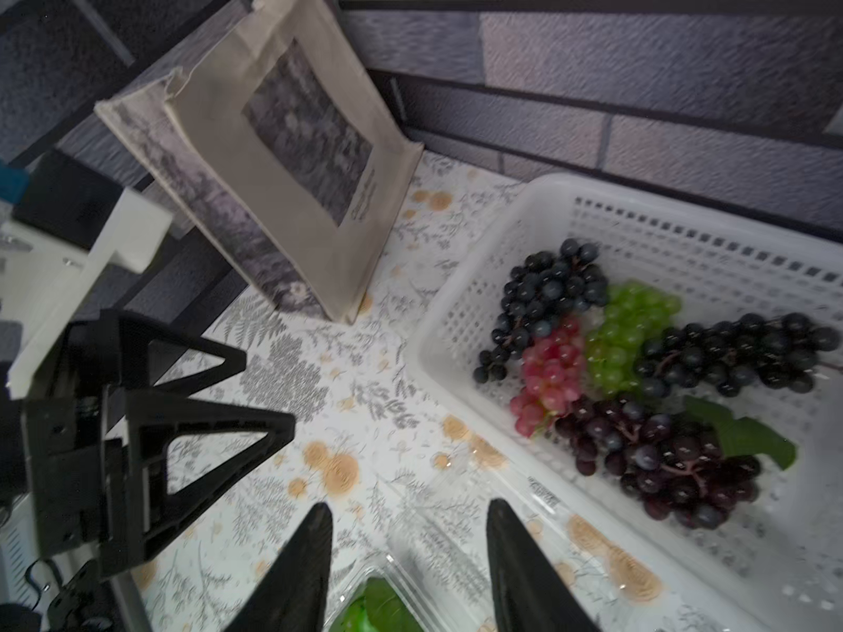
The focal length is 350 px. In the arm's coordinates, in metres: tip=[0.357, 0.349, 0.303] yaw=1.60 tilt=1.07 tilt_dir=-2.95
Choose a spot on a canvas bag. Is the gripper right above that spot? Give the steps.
Canvas bag: at (277, 219)
Spot straight below the gripper: (496, 554)
Error right in the picture ~ -0.186 m
Error up in the picture ~ 0.296 m
Picture right, in the arm's axes = (cos(yaw), sin(yaw)) = (cos(1.60), sin(1.60)) = (-0.029, 1.000)
Picture up, in the arm's axes = (-sin(yaw), cos(yaw)) = (-1.000, -0.029)
Move = error right * picture right + error up * picture up = -0.186 * (-0.029, 1.000) + 0.296 * (-1.000, -0.029) = (-0.291, -0.195) m
Target = tip + move = (0.357, 0.349) + (-0.291, -0.195) = (0.066, 0.154) m
Distance to move = sqrt((-0.291)**2 + (-0.195)**2) = 0.350 m
Lined up (within 0.02 m)? 0.350 >= 0.02, so no
